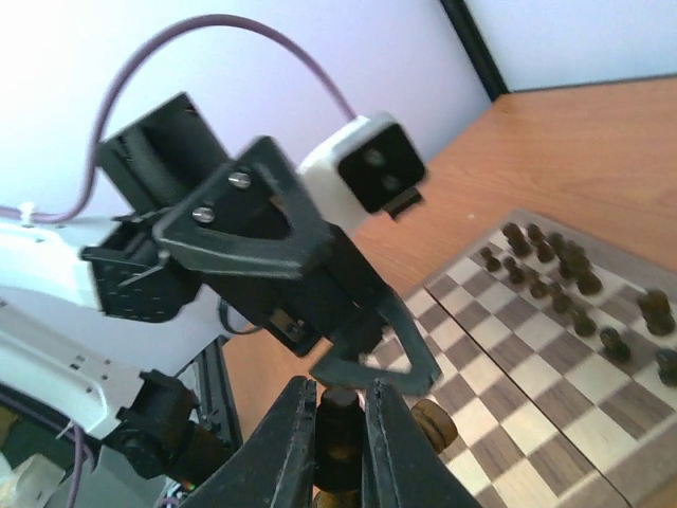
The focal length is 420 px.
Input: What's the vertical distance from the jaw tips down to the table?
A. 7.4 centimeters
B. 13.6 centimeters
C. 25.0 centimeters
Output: C
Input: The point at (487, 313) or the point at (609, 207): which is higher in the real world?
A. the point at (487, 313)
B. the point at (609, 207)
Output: A
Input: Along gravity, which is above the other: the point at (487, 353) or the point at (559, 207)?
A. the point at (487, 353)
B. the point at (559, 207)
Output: A
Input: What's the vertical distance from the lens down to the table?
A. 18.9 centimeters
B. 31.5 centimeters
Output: B
